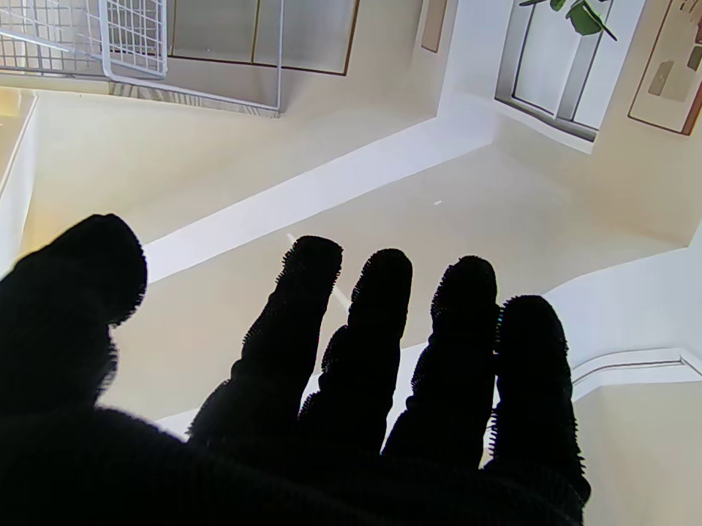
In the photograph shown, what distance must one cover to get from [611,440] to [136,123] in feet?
2.377

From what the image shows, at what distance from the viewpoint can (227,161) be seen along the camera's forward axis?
48.7cm

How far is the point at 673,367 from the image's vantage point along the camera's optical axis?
1.553 feet

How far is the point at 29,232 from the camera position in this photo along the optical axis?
593mm

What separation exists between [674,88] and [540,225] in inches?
7.21

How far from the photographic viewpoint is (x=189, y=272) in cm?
52.5

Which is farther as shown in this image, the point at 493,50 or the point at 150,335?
the point at 150,335

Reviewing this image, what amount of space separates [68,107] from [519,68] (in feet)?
1.942

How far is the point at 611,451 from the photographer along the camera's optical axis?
507 mm

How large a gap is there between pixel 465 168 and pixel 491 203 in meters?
0.051

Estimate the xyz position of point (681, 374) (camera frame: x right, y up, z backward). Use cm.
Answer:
(37.0, -12.6, -47.1)

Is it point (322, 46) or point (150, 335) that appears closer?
point (322, 46)

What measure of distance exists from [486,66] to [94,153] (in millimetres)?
518

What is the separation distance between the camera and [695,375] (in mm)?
466

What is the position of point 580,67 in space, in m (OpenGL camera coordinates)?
(0.245, 0.210, -0.451)

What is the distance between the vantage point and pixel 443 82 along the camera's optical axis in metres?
0.445

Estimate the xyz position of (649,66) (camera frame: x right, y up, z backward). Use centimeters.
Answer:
(30.7, 20.3, -43.6)

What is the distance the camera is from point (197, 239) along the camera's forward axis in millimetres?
513

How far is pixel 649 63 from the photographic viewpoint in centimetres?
43.6

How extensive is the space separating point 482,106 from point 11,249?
73.4cm
